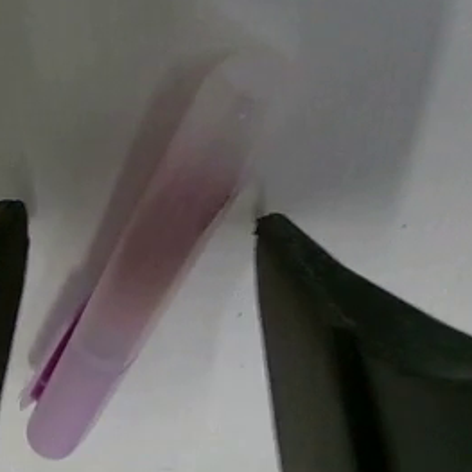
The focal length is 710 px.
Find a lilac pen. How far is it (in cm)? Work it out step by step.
Location: (200, 173)
Opposite edges: (120, 234), (185, 272)
Apparent size = sqrt((185 - 120)**2 + (272 - 234)**2) = 75 px
Actual size ~ 1.6 cm
Depth = focal length * actual size / apparent size = 710 * 1.6 / 75 = 15.1 cm
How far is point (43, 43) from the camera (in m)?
0.13
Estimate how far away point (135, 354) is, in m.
0.17
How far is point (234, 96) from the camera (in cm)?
13.4
